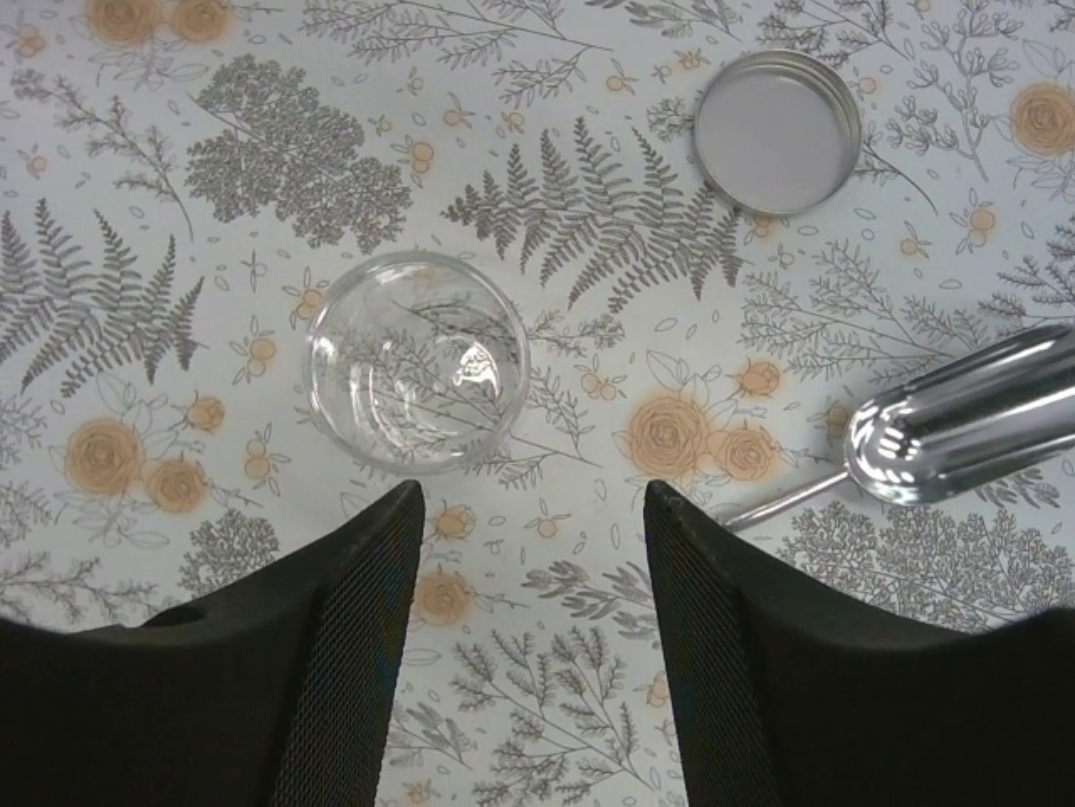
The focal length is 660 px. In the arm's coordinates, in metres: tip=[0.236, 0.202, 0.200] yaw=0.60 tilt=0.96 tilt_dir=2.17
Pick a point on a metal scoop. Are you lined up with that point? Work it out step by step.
Metal scoop: pixel (986, 416)
Spot straight below the gripper: (540, 479)
Error right in the picture ≈ 0.203 m
Error up in the picture ≈ 0.029 m
Picture right, in the arm's axes = (cos(yaw), sin(yaw)) = (cos(0.60), sin(0.60)) = (0.825, 0.565)
Picture up, in the arm's axes = (-sin(yaw), cos(yaw)) = (-0.565, 0.825)
Move = error right * picture right + error up * picture up = 0.203 * (0.825, 0.565) + 0.029 * (-0.565, 0.825) = (0.151, 0.139) m
Goal = tip + move = (0.236, 0.202) + (0.151, 0.139) = (0.387, 0.341) m
Length of the move = sqrt(0.151^2 + 0.139^2) = 0.205 m
Lined up (within 0.02 m)? 0.205 >= 0.02, so no
